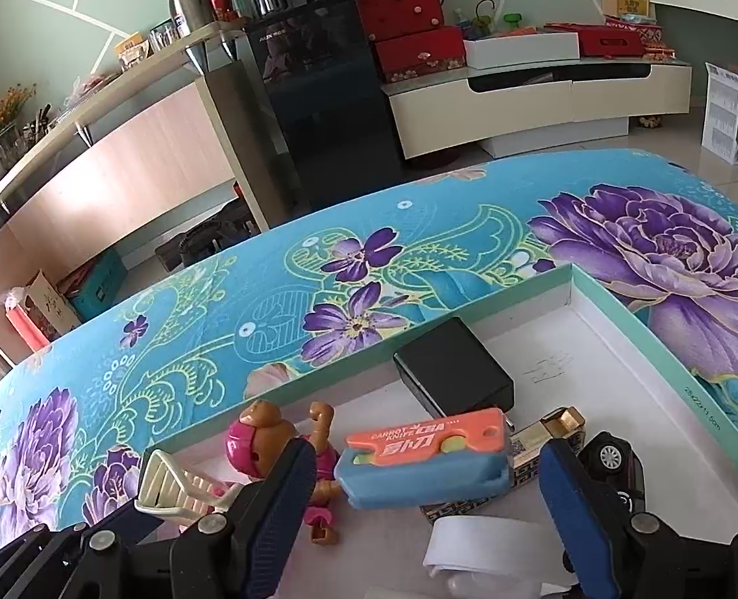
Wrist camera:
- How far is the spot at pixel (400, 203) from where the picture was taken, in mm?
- Close to 362 mm.
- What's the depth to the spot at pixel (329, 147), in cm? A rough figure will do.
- Estimated at 118 cm.
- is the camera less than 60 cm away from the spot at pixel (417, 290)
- Yep
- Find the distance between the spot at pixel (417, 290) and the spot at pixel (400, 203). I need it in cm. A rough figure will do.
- Close to 12 cm.
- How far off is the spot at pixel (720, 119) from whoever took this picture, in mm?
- 979 mm from the camera.
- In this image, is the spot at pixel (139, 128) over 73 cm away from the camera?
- Yep
